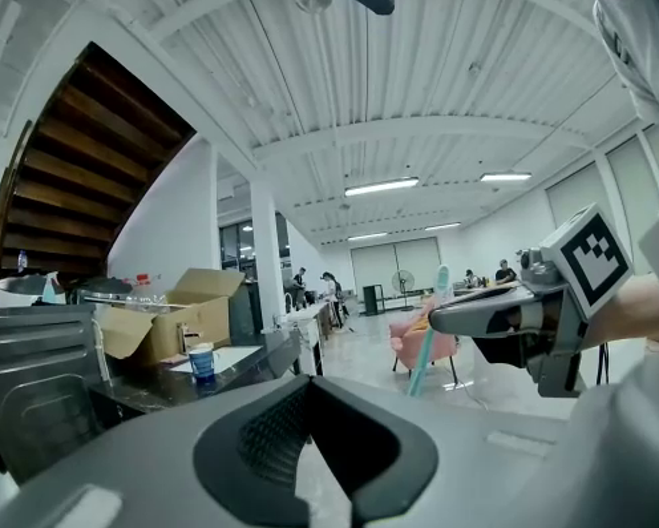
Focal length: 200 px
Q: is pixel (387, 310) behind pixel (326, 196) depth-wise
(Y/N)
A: Y
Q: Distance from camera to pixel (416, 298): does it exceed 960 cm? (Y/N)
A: N
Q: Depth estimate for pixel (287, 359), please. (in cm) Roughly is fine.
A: 95
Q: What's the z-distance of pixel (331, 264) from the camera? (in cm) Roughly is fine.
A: 496
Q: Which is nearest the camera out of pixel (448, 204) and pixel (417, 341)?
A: pixel (417, 341)
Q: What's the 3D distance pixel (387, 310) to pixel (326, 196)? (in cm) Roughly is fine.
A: 309
